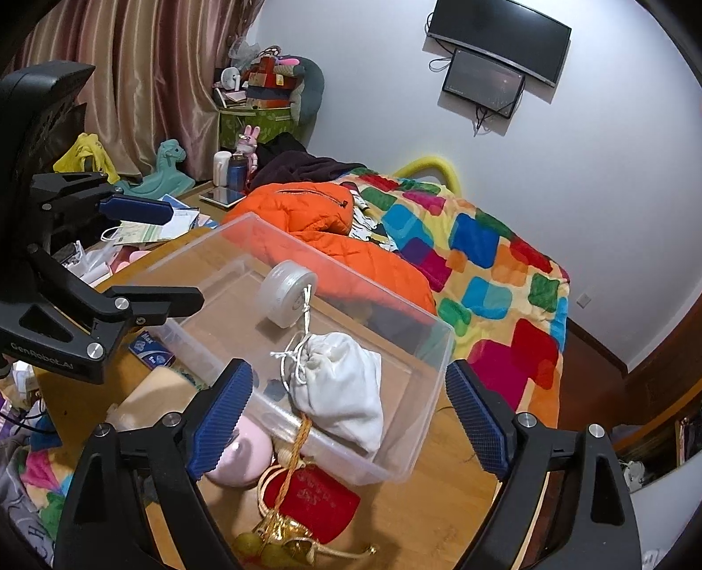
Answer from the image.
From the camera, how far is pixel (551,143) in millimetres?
Estimated at 1050 mm.

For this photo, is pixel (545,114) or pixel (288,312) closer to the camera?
I'd say pixel (288,312).

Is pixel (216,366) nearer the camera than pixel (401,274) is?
Yep

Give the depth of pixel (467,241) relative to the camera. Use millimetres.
Pixel (467,241) sits about 729 mm away.

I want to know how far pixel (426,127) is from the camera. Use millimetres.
Pixel (426,127) sits about 1390 mm away.

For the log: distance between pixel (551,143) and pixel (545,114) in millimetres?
They're about 170 mm apart.

